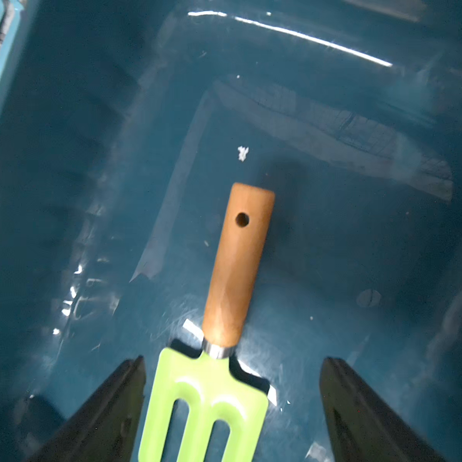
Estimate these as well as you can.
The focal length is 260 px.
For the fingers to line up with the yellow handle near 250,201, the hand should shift 1.1 centimeters right.
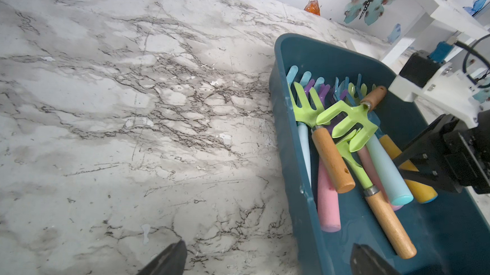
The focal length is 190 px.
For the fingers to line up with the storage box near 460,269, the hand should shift 24.5 centimeters right.
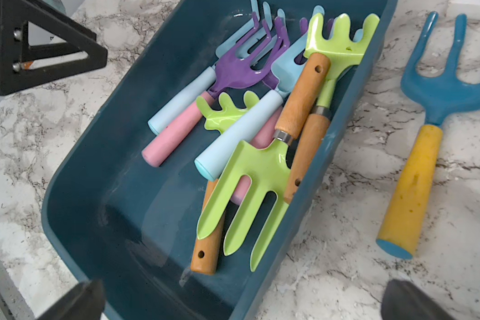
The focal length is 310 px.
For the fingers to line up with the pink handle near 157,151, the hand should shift 8.6 centimeters left.
